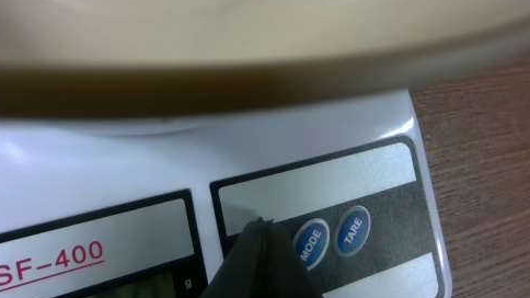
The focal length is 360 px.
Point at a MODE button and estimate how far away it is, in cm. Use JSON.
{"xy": [309, 240], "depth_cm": 10.2}
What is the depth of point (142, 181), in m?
0.089
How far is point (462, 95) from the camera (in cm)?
15.6
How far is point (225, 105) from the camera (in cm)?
10.0
